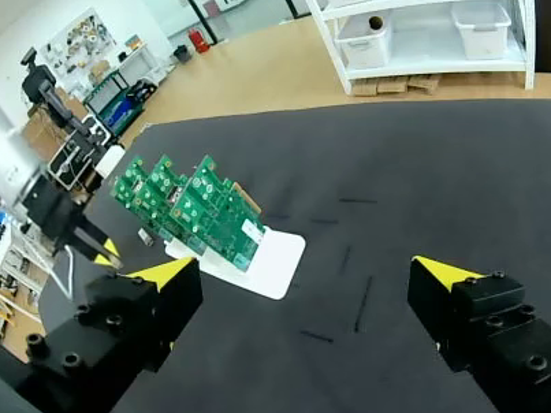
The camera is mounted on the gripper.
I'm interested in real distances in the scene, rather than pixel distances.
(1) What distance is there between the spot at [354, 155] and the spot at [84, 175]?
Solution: About 144.4 inches.
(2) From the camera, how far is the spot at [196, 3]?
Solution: About 137.9 inches.
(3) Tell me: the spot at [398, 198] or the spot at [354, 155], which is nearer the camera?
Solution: The spot at [398, 198].
